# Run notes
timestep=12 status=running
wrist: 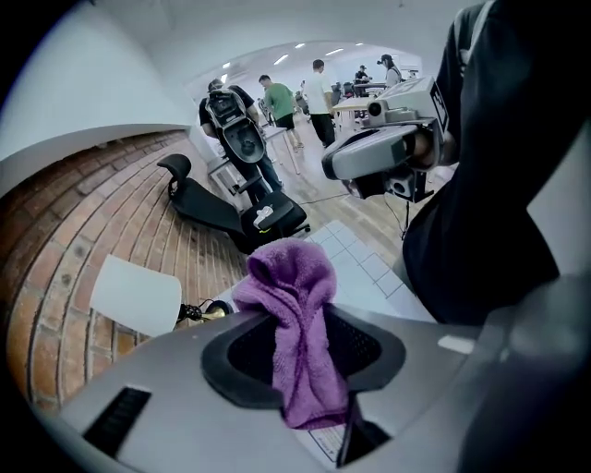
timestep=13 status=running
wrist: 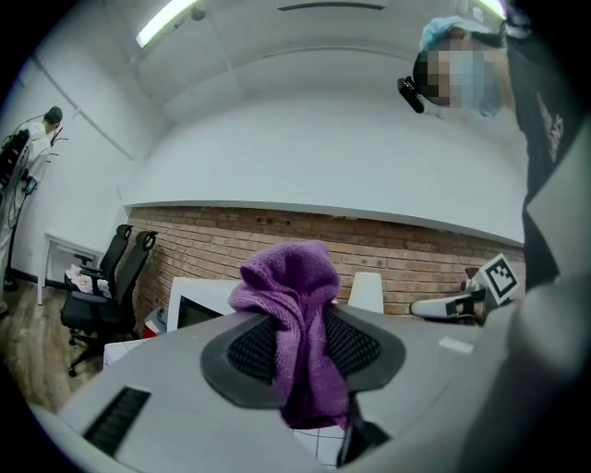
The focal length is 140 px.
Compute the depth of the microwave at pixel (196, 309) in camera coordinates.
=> Roughly 256mm.
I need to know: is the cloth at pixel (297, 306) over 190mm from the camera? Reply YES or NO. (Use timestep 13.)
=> NO.
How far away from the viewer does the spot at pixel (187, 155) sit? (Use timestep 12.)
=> Roughly 1226mm.
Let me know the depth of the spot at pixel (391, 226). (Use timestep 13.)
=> Roughly 722mm.
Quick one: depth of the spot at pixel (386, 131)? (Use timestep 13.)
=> Roughly 789mm.
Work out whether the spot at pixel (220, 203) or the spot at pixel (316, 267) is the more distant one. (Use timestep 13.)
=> The spot at pixel (220, 203).
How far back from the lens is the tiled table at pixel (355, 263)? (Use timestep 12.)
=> Roughly 385mm.
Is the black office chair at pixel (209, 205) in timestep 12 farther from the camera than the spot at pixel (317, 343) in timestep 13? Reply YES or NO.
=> YES.
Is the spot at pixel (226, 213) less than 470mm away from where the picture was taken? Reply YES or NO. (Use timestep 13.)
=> NO.
